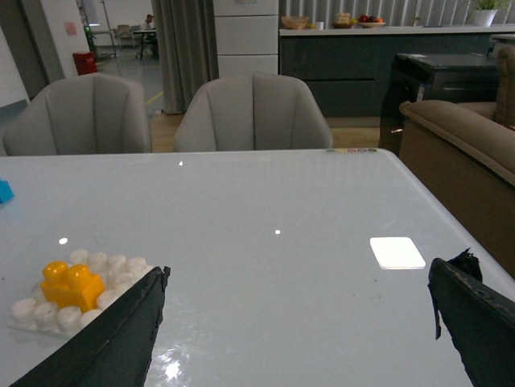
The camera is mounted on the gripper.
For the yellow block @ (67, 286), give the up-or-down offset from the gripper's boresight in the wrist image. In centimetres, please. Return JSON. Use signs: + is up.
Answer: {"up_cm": -21.6}
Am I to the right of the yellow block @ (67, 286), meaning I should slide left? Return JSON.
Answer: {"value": true}
